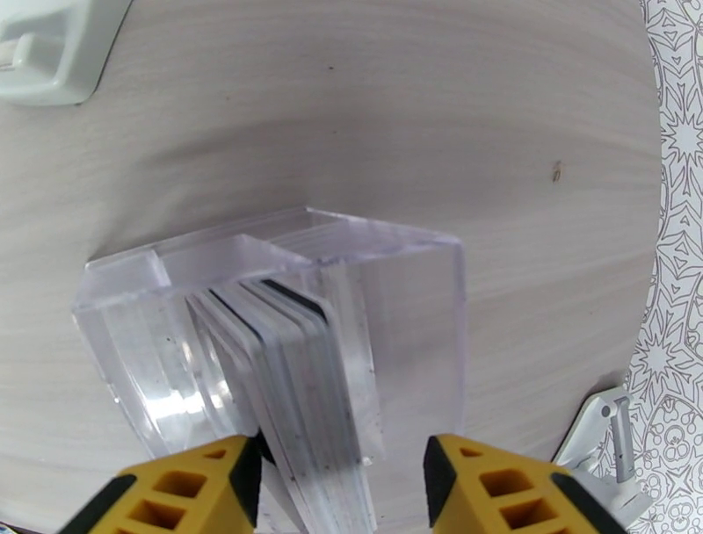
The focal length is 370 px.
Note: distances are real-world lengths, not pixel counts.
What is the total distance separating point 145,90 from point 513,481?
0.159 metres

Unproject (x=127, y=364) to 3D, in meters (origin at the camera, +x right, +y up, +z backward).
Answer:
(-0.090, -0.037, -0.126)

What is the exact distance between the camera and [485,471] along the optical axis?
0.069 meters

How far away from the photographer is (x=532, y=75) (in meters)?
0.136

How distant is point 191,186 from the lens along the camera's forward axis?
11.6 centimetres

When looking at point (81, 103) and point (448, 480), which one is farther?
point (81, 103)

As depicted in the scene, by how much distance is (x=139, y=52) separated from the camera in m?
0.095

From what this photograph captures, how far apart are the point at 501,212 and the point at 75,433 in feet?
0.757

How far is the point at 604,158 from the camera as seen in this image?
6.32 inches

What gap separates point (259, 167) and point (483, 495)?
0.116 metres

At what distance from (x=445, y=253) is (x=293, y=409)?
10.2cm

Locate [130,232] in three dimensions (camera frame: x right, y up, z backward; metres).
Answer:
(-0.078, 0.014, -0.114)

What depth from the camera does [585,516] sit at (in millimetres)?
45

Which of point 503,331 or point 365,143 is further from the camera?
point 503,331

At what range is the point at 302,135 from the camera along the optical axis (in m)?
0.121

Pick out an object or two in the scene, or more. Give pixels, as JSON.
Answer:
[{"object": "clear stand", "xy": [264, 250]}]

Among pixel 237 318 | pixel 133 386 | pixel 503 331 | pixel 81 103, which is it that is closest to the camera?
pixel 237 318

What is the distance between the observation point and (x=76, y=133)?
0.097 metres
